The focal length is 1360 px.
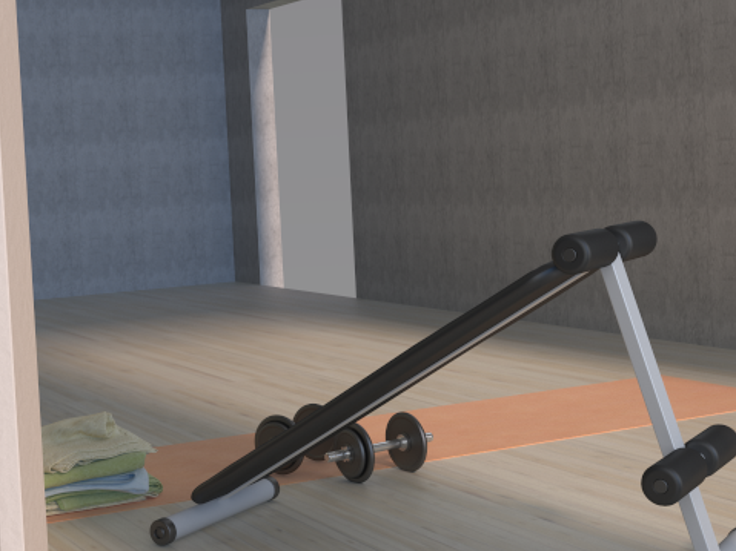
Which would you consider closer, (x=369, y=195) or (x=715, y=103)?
(x=715, y=103)

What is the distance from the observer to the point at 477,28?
24.7 ft

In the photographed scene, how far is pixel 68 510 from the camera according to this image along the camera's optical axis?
3.63 metres

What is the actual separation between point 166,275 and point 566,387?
5453 millimetres

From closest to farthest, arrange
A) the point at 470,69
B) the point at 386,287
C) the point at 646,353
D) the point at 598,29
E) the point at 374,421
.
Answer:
1. the point at 646,353
2. the point at 374,421
3. the point at 598,29
4. the point at 470,69
5. the point at 386,287

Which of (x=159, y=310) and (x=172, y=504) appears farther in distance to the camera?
(x=159, y=310)

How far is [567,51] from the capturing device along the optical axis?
6879mm

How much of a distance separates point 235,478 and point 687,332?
3.54 m

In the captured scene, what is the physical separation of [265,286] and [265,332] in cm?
269

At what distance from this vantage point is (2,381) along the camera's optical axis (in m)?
0.83

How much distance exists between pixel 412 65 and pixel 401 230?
3.33 ft

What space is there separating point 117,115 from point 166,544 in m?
7.08

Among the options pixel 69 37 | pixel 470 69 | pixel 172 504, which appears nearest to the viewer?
pixel 172 504

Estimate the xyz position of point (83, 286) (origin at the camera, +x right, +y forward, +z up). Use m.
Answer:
(-2.10, 9.94, -0.08)

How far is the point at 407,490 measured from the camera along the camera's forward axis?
150 inches

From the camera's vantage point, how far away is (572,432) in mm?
4500

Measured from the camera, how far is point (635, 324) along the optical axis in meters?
2.92

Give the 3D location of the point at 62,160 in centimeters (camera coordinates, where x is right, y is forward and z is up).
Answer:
(-224, 981, 84)

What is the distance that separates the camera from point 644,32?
21.0 ft

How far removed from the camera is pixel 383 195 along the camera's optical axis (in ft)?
28.0

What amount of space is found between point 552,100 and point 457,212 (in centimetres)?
107

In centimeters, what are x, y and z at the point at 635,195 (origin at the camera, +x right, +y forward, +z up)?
(125, 656, 38)

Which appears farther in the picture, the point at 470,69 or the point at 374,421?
the point at 470,69
